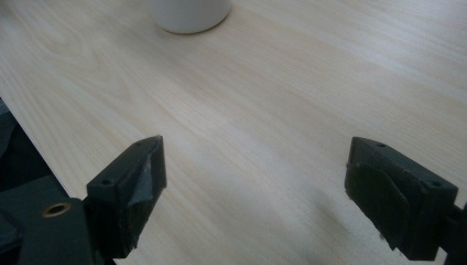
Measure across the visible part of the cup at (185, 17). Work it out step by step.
Actual span ≈ 6.1 cm
Opposite edges: (152, 17), (226, 17)
Apparent span = 226 − 152 = 74 px
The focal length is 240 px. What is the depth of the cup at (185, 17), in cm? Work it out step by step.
Distance from the camera = focal length × actual span ÷ apparent span = 240 × 6.1 ÷ 74 = 19.8 cm
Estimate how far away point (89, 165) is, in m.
0.143
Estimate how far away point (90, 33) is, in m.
0.212
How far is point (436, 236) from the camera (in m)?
0.063
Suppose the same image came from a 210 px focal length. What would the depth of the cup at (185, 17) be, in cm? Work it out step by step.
Distance from the camera = focal length × actual span ÷ apparent span = 210 × 6.1 ÷ 74 = 17.3 cm
